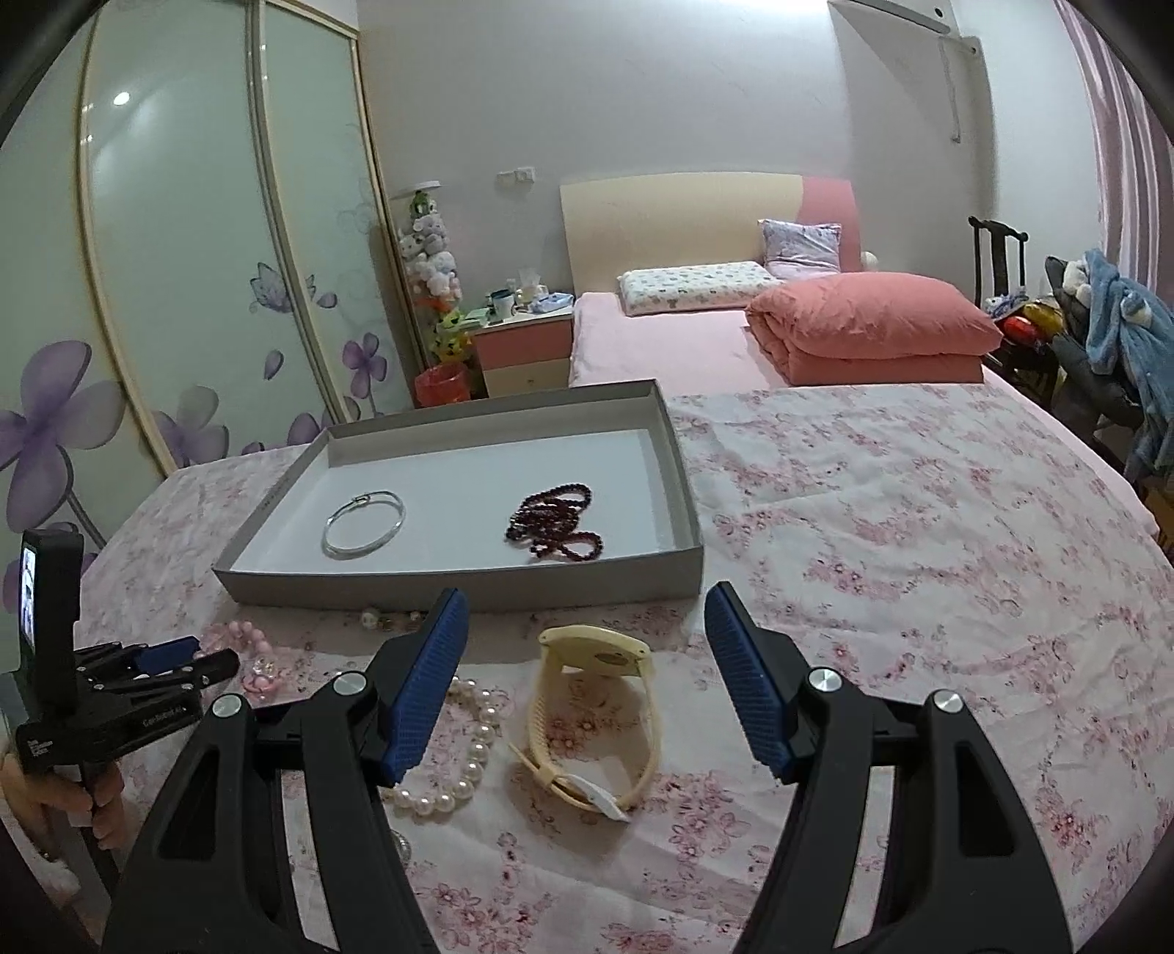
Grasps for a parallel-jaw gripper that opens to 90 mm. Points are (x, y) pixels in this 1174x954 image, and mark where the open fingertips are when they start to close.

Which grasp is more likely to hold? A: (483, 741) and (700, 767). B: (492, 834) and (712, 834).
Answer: A

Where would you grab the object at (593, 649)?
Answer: [[489, 763], [685, 702]]

